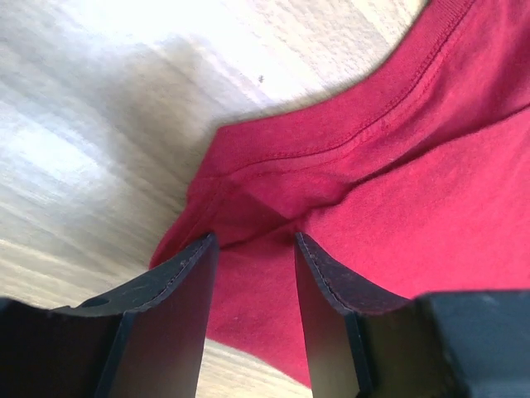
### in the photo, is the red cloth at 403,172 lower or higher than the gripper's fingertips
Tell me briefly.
The red cloth at 403,172 is higher in the photo.

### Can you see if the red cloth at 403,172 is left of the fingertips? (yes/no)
no

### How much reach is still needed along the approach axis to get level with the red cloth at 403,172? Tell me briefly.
31 mm more.

